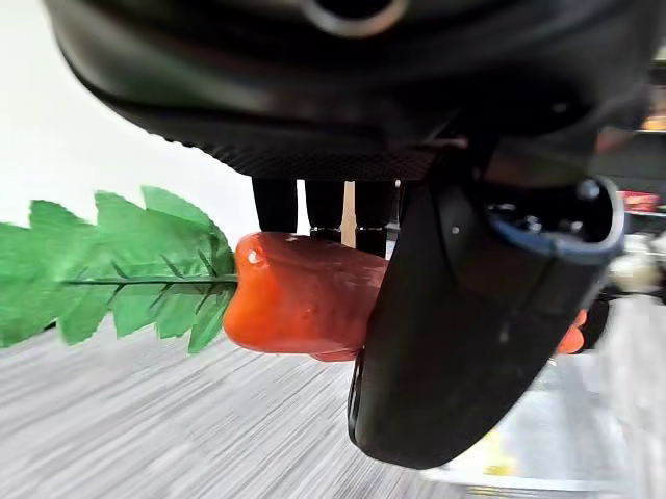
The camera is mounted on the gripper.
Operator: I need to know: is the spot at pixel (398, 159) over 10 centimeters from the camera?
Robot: nope
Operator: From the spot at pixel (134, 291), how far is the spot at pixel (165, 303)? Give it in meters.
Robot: 0.009
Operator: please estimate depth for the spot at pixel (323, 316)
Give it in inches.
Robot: 3.6
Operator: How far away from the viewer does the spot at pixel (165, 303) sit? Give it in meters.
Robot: 0.094
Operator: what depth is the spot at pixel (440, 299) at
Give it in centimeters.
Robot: 6.3
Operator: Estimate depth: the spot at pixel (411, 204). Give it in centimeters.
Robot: 6.4
